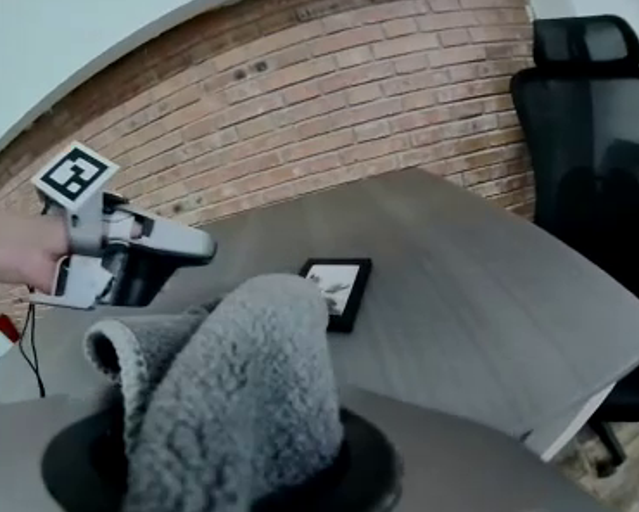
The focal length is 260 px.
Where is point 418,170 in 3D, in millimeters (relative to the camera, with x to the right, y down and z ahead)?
(343, -279, 885)

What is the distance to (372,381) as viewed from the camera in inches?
11.25

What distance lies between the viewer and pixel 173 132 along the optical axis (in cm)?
76.6

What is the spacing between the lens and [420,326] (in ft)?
1.121

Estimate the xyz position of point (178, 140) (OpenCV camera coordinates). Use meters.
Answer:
(-0.477, -0.414, 0.782)

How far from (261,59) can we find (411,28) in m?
0.509

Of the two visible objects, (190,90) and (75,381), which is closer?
(75,381)

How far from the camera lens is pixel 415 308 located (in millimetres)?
370

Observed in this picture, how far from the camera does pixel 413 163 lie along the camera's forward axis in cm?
92.2

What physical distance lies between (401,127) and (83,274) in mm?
961

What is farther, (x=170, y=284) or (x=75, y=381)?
(x=170, y=284)

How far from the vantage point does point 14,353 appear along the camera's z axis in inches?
13.92

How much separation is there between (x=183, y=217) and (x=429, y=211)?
2.721 feet

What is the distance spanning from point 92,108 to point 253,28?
2.233 feet

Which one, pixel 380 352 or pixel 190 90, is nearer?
pixel 380 352

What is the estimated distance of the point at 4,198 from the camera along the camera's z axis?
716mm

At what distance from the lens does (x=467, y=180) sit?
971 millimetres

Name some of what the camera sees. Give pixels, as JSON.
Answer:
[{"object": "black office chair", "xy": [591, 137]}, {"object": "grey fluffy cloth", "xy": [228, 403]}]
